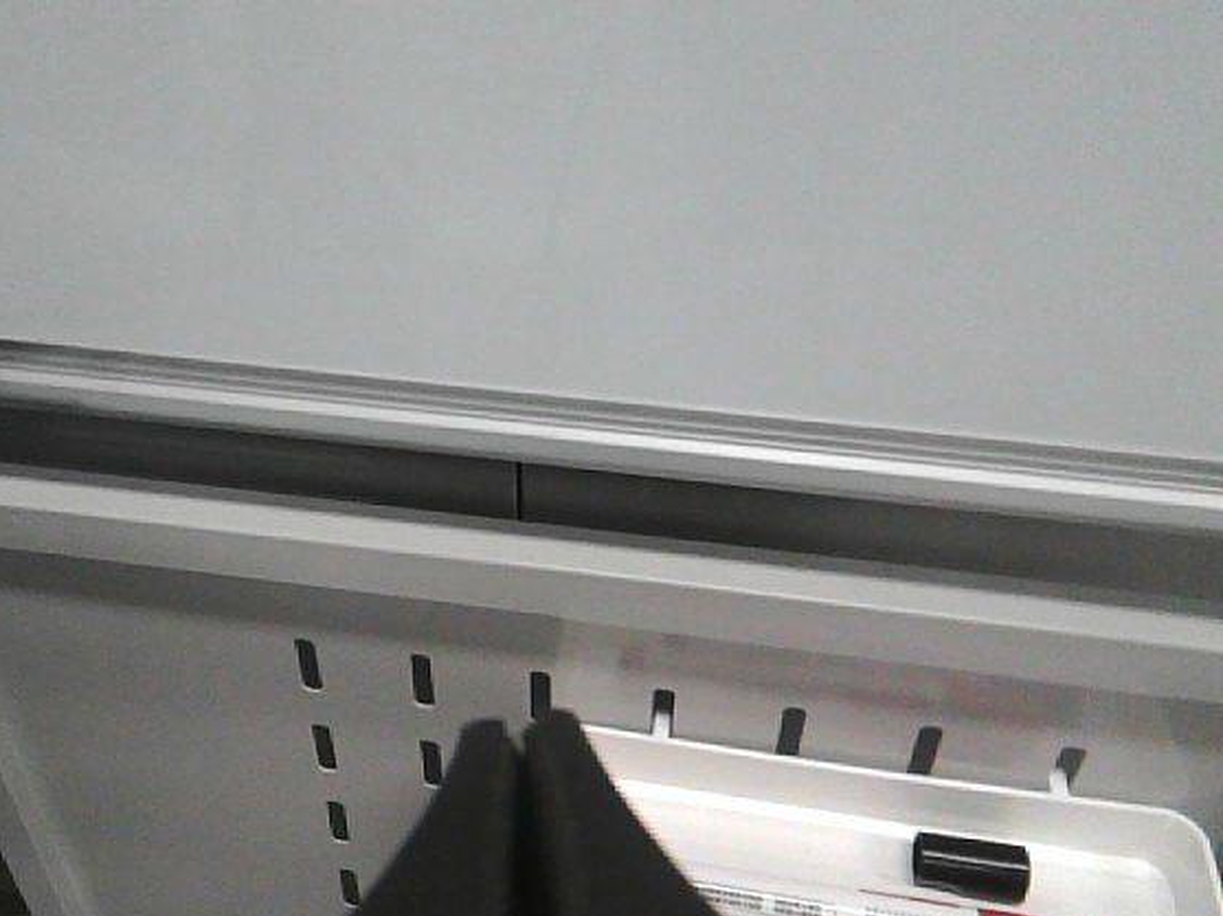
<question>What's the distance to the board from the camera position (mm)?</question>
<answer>241 millimetres</answer>
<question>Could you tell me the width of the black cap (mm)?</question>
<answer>17 millimetres</answer>
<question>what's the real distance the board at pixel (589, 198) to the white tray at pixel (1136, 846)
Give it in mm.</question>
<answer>253 millimetres</answer>
